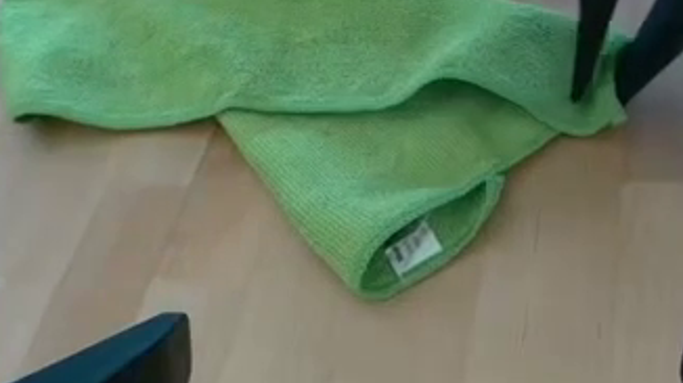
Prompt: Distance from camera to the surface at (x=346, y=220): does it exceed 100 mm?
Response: Yes.

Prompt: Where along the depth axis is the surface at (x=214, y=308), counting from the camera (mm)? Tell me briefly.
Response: Along the camera's viewing axis, the surface at (x=214, y=308) is 277 mm out.

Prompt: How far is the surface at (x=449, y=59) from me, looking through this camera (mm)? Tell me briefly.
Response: The surface at (x=449, y=59) has a depth from the camera of 299 mm.

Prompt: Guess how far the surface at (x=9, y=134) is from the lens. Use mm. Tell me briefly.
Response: The surface at (x=9, y=134) sits 385 mm from the camera.

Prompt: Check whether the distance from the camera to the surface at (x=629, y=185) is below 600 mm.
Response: Yes.

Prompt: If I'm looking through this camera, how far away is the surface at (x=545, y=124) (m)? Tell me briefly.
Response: The distance from the camera to the surface at (x=545, y=124) is 0.275 m.

